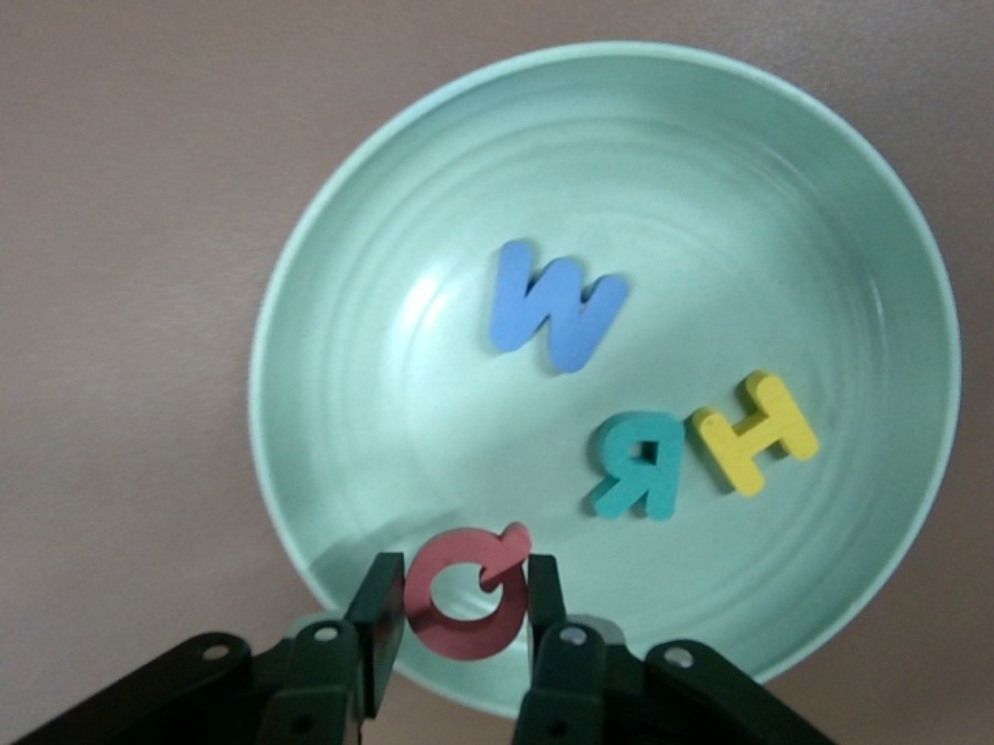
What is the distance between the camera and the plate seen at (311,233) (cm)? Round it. About 16 cm from the camera.
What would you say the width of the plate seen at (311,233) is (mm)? 193 mm wide.
